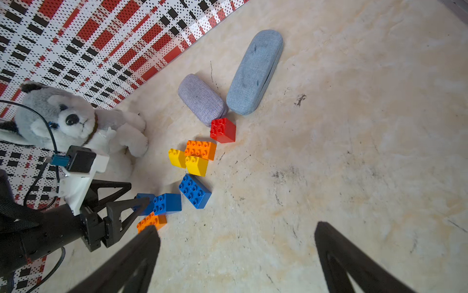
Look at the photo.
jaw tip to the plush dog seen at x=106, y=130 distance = 40.7cm
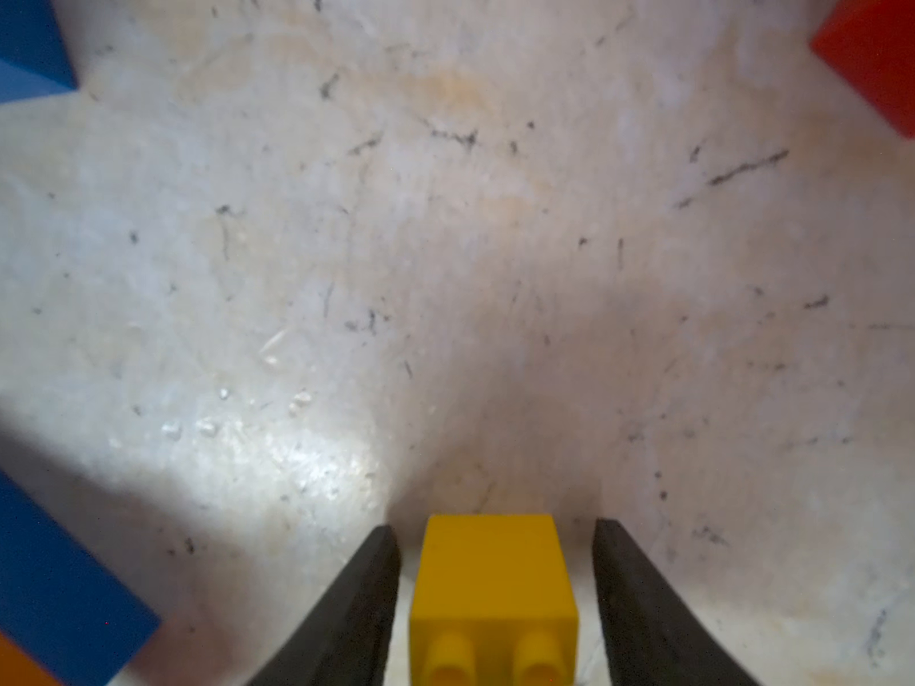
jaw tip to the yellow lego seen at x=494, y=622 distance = 2.8cm
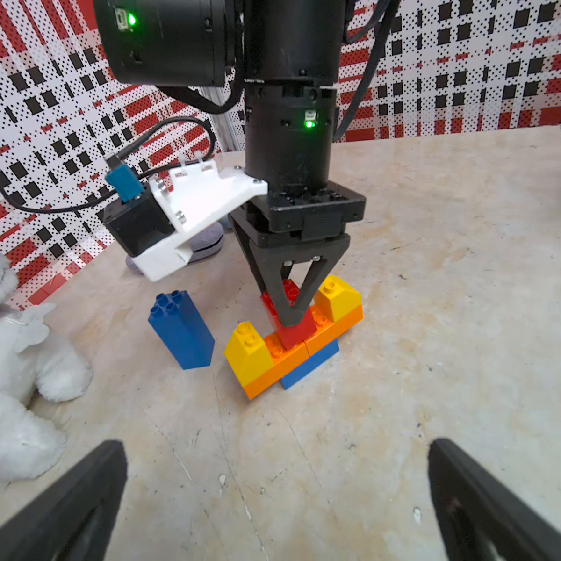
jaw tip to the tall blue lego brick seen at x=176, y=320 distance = 22.1cm
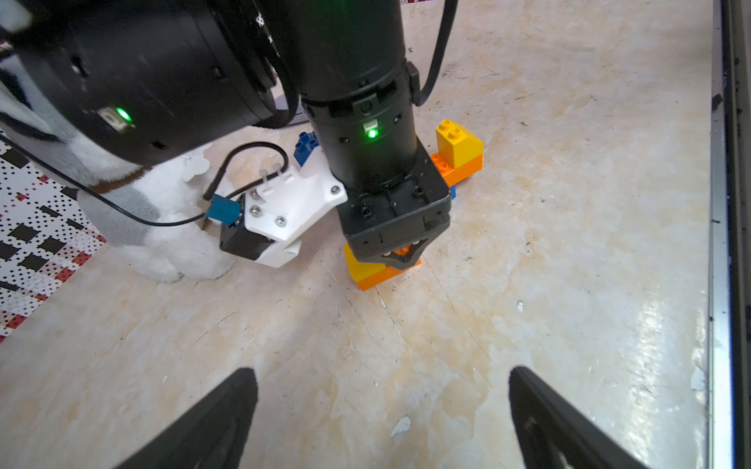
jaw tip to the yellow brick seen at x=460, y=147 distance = 20.5cm
